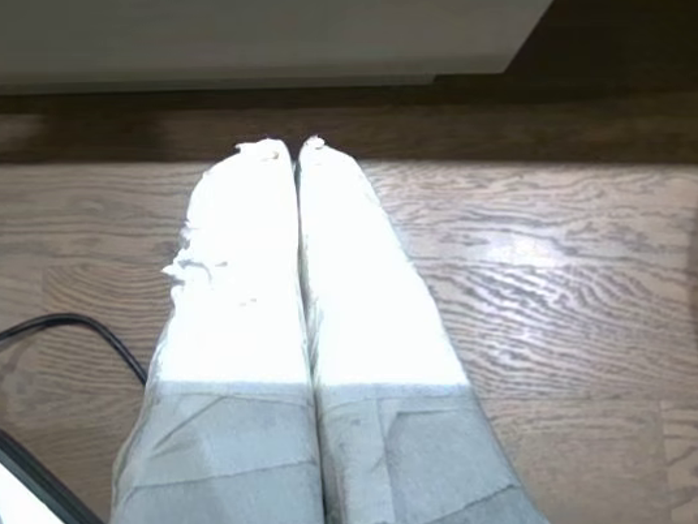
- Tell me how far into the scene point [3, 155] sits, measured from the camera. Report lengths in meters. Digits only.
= 0.851
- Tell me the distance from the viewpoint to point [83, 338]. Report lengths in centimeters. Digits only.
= 82.5
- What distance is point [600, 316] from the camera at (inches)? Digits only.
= 34.0
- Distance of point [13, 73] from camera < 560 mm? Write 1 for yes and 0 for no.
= 0
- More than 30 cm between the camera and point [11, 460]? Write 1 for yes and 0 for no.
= 1
